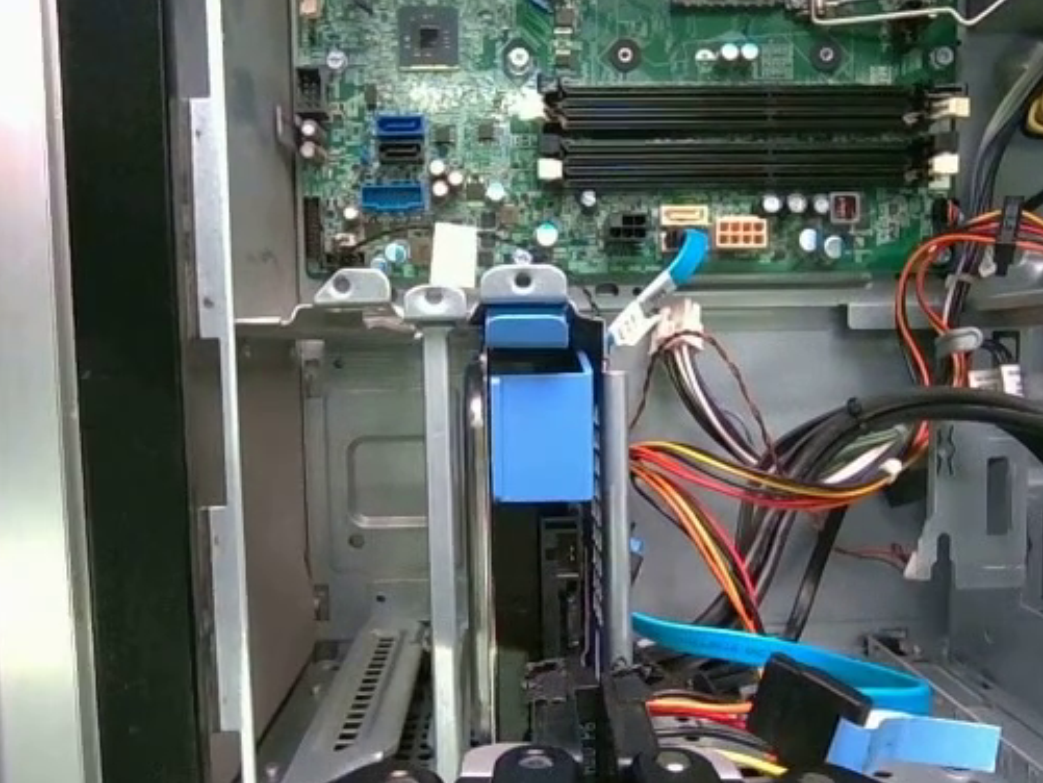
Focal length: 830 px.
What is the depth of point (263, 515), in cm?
25.6
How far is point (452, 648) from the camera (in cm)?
17.4
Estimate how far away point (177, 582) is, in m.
0.152
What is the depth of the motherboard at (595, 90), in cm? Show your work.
True size: about 23.7 cm
Edge pixels: (296, 90), (952, 90)
Size in pixels = 952 - 296 = 656 px
Depth = focal length * true size / size in pixels = 830 * 23.7 / 656 = 30.0 cm
